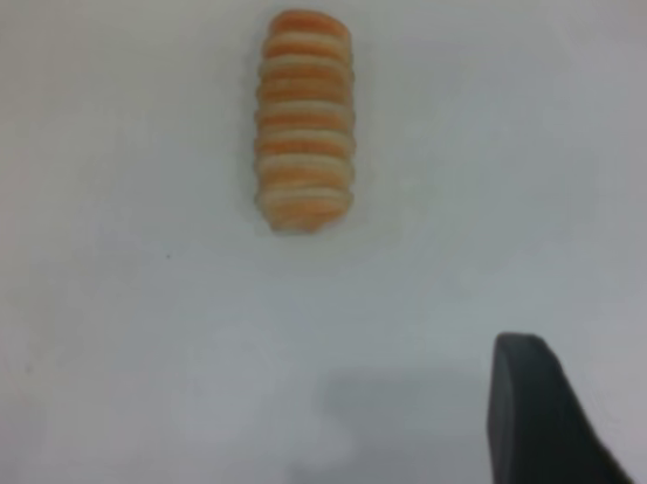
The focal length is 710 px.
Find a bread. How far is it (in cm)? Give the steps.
Location: (304, 118)
Endpoints: (304, 9), (304, 232)
Size in pixels = 232 - 9 = 223 px
Actual size ≈ 14.3 cm
Depth = focal length · actual size / size in pixels = 710 · 14.3 / 223 = 45.5 cm
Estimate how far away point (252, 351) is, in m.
0.436
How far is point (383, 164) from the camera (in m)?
0.474
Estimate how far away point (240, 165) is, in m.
0.465
